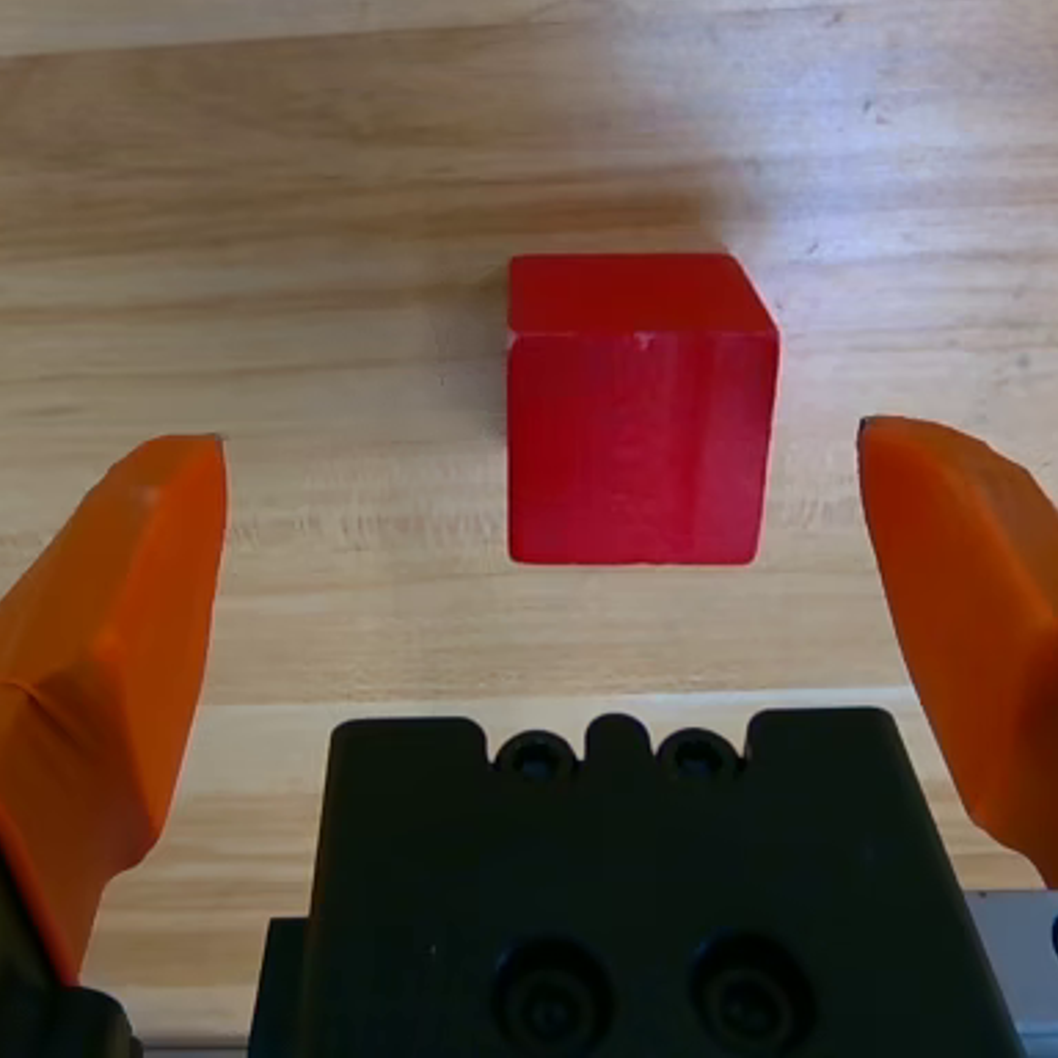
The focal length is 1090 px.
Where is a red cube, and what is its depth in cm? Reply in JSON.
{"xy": [640, 354], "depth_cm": 15.6}
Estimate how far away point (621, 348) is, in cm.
15.6
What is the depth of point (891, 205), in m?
0.189
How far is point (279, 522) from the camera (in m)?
0.219
